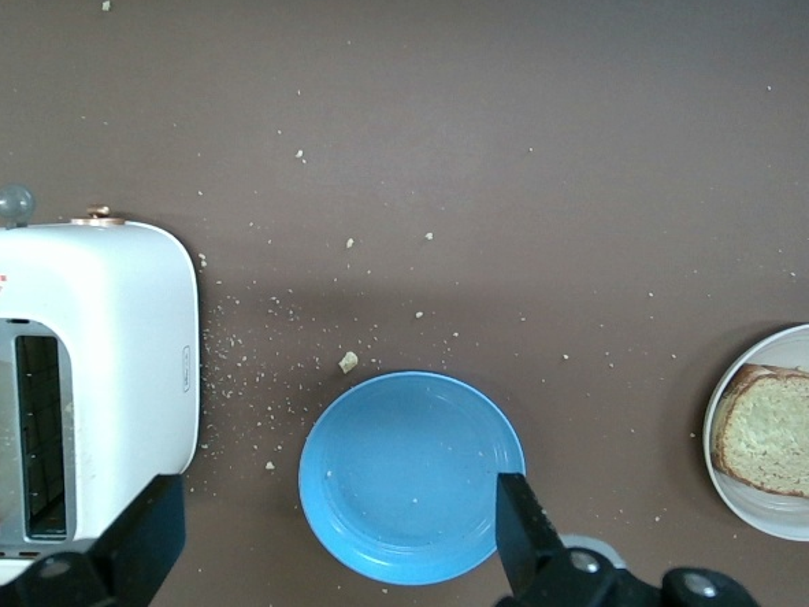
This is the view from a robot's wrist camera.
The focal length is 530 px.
**Question:** nearest to the jaws — the blue plate near column 403, row 459 or the toaster near column 84, row 304?
**Answer:** The toaster.

**Question:** How far away along the pointing direction is the bread slice near column 761, row 415 from the gripper fingertips?
**Answer:** 279 mm.

**Question:** What lateral correction lines the TCP up with the bread slice near column 761, row 415?
**Answer:** 339 mm right.

